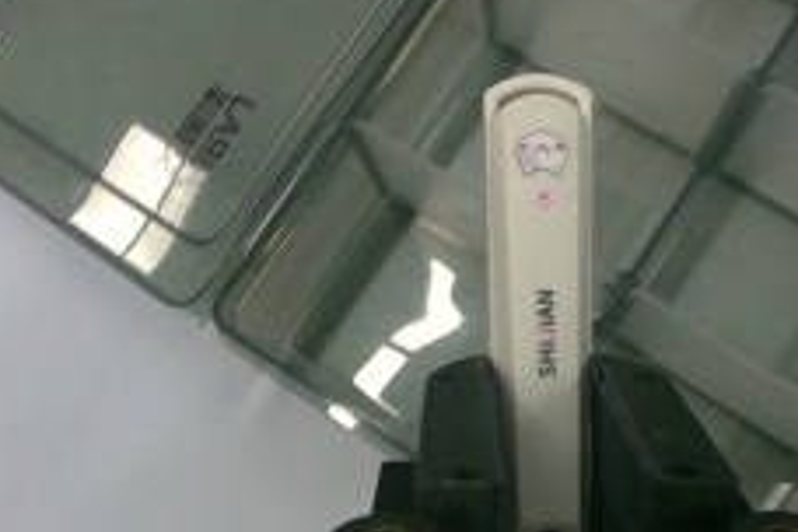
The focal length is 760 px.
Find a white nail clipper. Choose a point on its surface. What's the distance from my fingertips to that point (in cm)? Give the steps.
Where the fingertips would meet: at (544, 418), depth ≈ 11.4 cm
White nail clipper: at (537, 106), depth ≈ 9.3 cm
Ahead = object depth − fingertip depth = 9.3 − 11.4 = -2.1 cm
Right of the fingertips ≈ -0.3 cm
Down from the fingertips ≈ -4.0 cm
Straight-line distance = √(ahead² + right² + down²) = √((-2.1)² + (-0.3)² + (-4.0)²) = 4.5 cm
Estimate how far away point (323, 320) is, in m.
0.19
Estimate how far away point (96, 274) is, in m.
0.20
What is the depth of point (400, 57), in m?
0.19
